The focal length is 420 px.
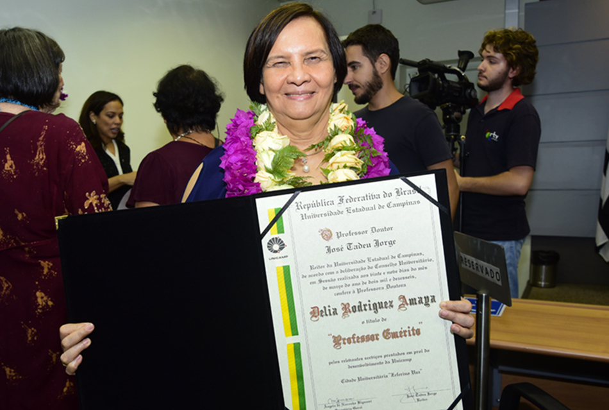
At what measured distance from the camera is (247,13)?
15.3 ft

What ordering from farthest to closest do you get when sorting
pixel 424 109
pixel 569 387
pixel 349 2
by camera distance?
pixel 349 2 → pixel 424 109 → pixel 569 387

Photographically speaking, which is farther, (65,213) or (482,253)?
(65,213)

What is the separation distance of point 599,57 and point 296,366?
4.09 meters

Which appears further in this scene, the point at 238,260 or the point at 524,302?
the point at 524,302

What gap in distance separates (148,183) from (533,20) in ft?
12.1

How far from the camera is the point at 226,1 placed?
4250 millimetres

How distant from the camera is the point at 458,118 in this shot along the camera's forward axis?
2.75m

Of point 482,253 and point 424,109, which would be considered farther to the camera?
point 424,109

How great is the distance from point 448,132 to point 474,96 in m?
0.33

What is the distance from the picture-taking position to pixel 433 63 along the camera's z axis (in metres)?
2.65

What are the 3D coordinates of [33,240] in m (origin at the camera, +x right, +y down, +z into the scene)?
(-0.87, 0.11, 1.36)

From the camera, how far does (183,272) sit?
2.54ft

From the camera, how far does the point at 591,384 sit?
1.56 meters

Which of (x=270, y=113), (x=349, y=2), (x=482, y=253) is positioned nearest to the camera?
(x=482, y=253)

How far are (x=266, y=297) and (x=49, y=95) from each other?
3.80 feet

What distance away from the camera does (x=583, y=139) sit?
3727mm

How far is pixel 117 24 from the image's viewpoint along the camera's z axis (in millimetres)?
3008

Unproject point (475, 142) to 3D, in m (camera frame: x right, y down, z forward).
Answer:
(1.01, -0.37, 2.50)

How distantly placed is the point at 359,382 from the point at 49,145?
3.83ft

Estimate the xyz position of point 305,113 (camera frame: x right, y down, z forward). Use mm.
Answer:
(3, -241, 1113)

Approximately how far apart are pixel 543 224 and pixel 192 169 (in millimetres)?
3455

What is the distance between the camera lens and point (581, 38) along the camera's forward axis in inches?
142
